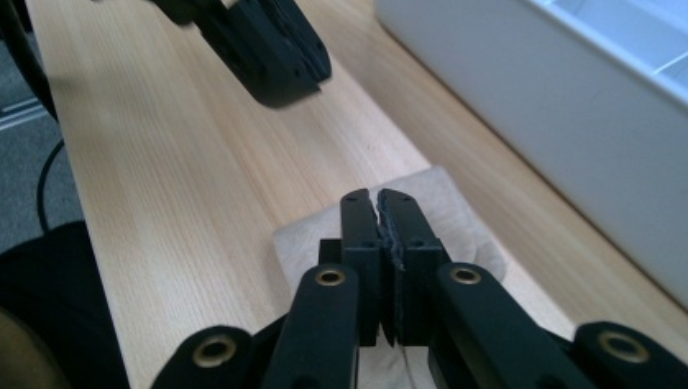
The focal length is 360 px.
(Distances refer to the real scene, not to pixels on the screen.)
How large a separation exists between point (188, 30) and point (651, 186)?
0.293 meters

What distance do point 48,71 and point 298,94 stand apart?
22.7 centimetres

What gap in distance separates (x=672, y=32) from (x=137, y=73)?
1.012ft

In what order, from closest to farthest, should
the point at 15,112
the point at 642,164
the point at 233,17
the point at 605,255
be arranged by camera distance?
the point at 233,17 < the point at 642,164 < the point at 605,255 < the point at 15,112

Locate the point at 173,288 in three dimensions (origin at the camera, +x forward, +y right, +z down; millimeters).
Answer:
(168, -81, 44)

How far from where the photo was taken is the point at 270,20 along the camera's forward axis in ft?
0.396

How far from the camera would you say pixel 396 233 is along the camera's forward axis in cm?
7.3

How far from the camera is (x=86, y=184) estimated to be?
19.8 centimetres

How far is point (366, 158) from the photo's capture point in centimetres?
20.3

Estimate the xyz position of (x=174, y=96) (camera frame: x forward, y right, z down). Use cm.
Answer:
(23.0, -11.0, -6.4)

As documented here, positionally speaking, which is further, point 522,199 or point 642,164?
point 522,199

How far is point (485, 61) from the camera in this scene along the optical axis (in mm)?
183

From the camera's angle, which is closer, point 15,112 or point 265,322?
point 265,322

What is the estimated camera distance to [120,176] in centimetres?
20.0

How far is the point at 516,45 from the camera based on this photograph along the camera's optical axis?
0.528ft

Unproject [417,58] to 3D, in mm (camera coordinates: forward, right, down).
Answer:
(236, 49, -91)

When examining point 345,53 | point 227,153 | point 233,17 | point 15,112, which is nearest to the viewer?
point 233,17

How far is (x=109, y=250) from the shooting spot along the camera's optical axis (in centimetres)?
17.8

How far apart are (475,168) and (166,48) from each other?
0.741 ft

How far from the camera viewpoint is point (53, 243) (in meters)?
0.272

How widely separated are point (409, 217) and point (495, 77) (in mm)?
140

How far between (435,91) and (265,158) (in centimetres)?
11.6

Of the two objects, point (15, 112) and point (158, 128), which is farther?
point (15, 112)
